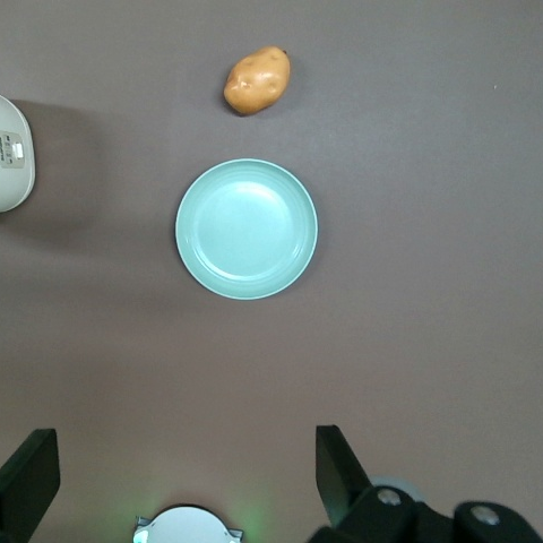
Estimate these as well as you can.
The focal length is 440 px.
How far from the camera would you say the pale green plate at 248,215 is (inches)? Number only.
Answer:
24.4
Ignore everything else; how wide is the potato at 257,79 (inches)? Number only.
Answer:
3.4
If you stretched a string from the pale green plate at 248,215 straight to the potato at 257,79, how long would it be (inches)? Number only.
Answer:
7.0
How much is the width of the pale green plate at 248,215 (inches)? Number only.
Answer:
7.7
what depth is the potato at 257,79 at
Give it in inches. Number only.
Answer:
21.2
